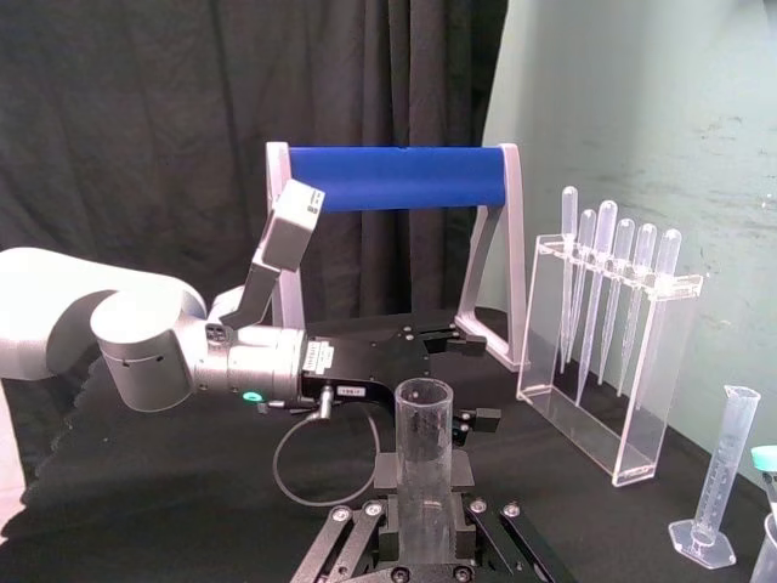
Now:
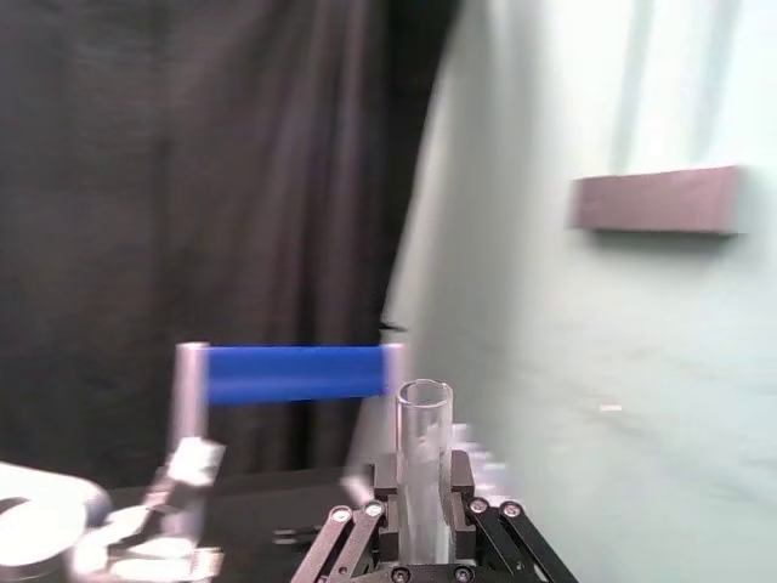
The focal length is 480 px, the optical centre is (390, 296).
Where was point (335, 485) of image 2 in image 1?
[442, 323]
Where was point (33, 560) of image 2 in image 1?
[135, 340]
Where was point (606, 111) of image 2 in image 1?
out of view
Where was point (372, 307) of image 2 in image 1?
[465, 138]
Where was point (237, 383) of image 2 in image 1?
[329, 187]
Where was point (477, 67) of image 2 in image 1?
out of view
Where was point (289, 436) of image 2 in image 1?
[383, 294]
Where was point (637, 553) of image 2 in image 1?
out of view
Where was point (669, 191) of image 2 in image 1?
out of view
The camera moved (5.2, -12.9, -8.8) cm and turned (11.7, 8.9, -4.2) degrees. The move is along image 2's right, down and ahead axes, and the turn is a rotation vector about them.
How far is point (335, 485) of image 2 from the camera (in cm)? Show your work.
Same point in image 1: (442, 323)
Lens distortion: small
With the camera's turn undone = (442, 323) rotated by (-11.7, -8.9, 4.2) degrees = (362, 425)
Parallax in y = 425 − 485 = -60 px
Pixels from centre = 425 − 296 = 129 px
Depth = (focal length × move down − pixels from centre × move ahead) ÷ parallax = (480 × (-12.9) − 129 × (-8.8)) ÷ (-60) = (-6192 − (-1135.2)) ÷ (-60) = -5056.8 ÷ (-60) = 84.3 cm
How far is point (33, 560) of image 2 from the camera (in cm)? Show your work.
Same point in image 1: (135, 340)
Lens distortion: small
With the camera's turn undone = (135, 340) rotated by (-11.7, -8.9, 4.2) degrees = (10, 428)
Parallax in y = 428 − 560 = -132 px
Pixels from centre = 428 − 296 = 132 px
Depth = (focal length × move down − pixels from centre × move ahead) ÷ parallax = (480 × (-12.9) − 132 × (-8.8)) ÷ (-132) = (-6192 − (-1161.6)) ÷ (-132) = -5030.4 ÷ (-132) = 38.1 cm
